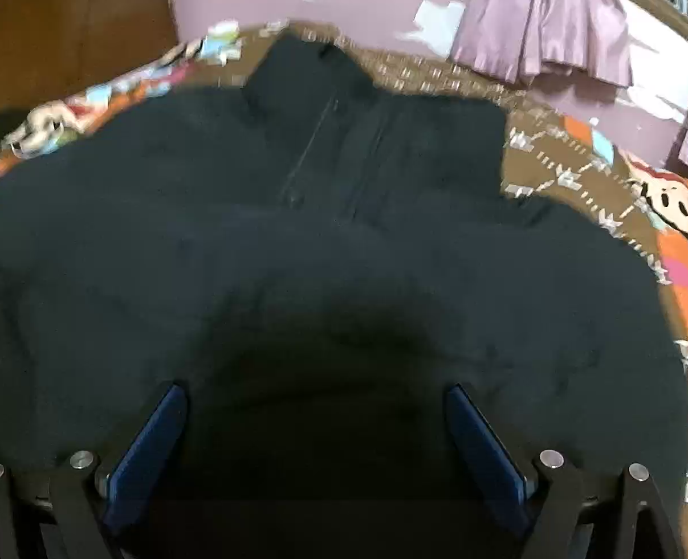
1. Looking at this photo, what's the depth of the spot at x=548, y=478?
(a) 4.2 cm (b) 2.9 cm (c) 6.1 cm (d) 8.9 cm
c
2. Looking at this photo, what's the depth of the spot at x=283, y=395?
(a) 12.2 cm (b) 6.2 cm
a
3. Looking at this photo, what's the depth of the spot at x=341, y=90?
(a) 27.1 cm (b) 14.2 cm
a
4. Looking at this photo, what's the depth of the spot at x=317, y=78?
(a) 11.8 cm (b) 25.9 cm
b
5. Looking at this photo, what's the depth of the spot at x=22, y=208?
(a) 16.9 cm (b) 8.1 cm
a
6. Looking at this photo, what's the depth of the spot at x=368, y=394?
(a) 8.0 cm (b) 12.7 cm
b
